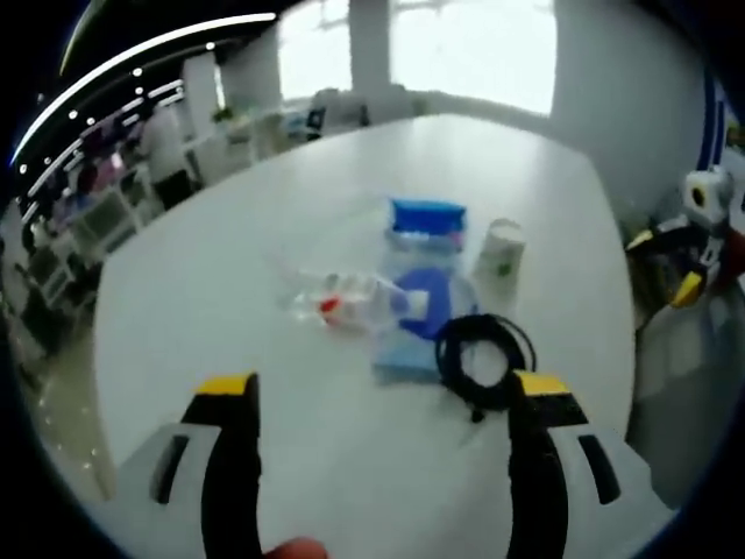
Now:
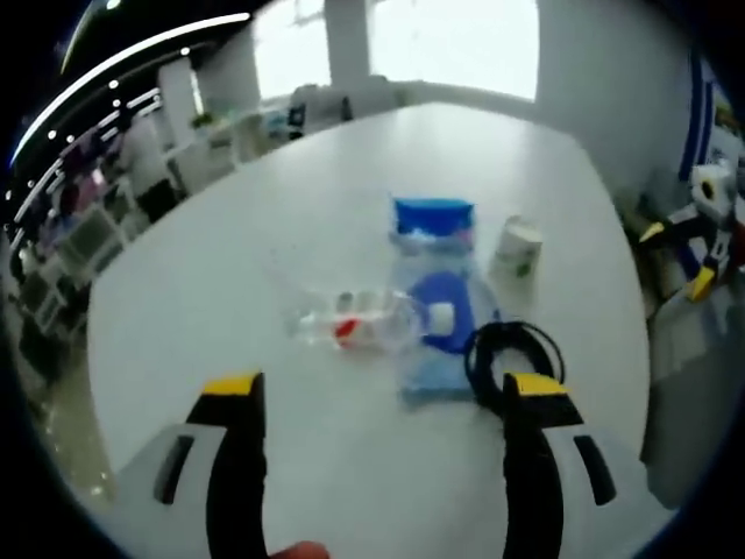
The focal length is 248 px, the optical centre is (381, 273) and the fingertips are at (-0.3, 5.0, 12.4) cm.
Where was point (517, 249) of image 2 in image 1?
[499, 249]
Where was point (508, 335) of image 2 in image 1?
[482, 328]
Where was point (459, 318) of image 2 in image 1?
[433, 305]
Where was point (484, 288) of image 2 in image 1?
[467, 285]
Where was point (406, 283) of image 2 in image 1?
[394, 274]
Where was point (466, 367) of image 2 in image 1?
[436, 352]
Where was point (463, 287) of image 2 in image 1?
[446, 282]
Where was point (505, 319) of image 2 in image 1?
[482, 312]
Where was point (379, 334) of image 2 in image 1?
[361, 314]
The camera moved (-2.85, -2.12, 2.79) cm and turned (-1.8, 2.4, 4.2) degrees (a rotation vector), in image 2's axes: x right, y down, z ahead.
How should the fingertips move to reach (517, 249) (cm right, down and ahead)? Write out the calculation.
Same point in image 1: (499, 249)
Lens distortion: too large to triangulate
Depth ~ 25.6 cm
Right of the camera ~ 15.7 cm
Down from the camera ~ -2.8 cm
Offset = (right, down, depth) - fingertips = (15.7, -2.8, 25.6) - (-0.3, 5.0, 12.4) = (16.0, -7.8, 13.2) cm
Would closing now pinch that exact spot? no
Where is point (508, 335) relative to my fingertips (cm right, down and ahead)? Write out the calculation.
Same point in image 1: (482, 328)
Lens distortion: too large to triangulate
Depth ~ 23.2 cm
Right of the camera ~ 13.4 cm
Down from the camera ~ 6.6 cm
Offset = (right, down, depth) - fingertips = (13.4, 6.6, 23.2) - (-0.3, 5.0, 12.4) = (13.7, 1.6, 10.8) cm
Would closing now pinch that exact spot? no
